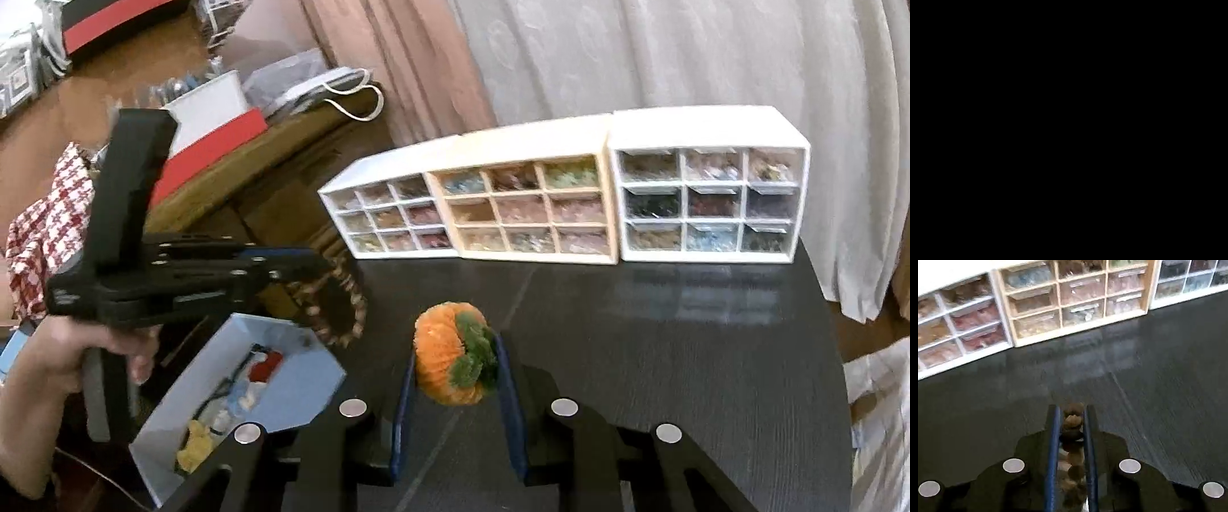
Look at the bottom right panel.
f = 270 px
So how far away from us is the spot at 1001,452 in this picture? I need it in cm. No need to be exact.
Maybe 25 centimeters.
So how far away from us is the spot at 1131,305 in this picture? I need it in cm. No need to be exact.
Maybe 34 centimeters.
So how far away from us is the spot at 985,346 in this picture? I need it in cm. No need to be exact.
Maybe 31 centimeters.
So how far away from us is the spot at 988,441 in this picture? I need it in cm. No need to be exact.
Maybe 26 centimeters.
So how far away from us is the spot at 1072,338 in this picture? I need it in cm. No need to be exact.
Maybe 33 centimeters.
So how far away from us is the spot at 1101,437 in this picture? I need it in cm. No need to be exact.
Maybe 10 centimeters.
